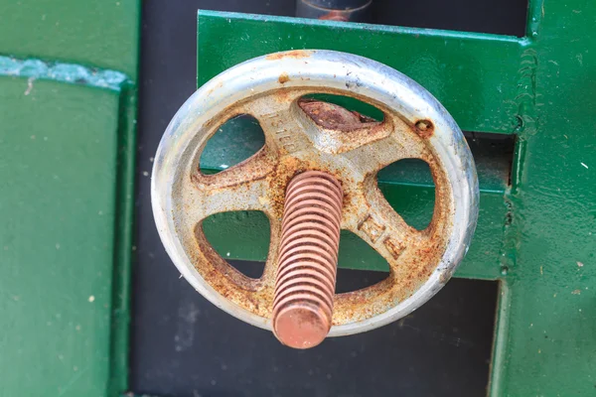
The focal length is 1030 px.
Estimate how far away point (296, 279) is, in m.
0.602
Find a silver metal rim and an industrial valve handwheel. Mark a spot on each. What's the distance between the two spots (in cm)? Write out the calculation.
Silver metal rim: pixel (342, 80), depth ≈ 60.8 cm
Industrial valve handwheel: pixel (315, 191), depth ≈ 63.5 cm
Gap in the image plane ≈ 6.7 cm
Depth gap = 63.5 - 60.8 = 2.7 cm
Distance = sqrt(gap in the image plane^2 + depth gap^2) = sqrt(6.7^2 + 2.7^2) = 7.2 cm
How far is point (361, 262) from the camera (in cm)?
78.1
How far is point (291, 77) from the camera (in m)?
0.610
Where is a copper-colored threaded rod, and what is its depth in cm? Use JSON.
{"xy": [307, 260], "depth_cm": 61.2}
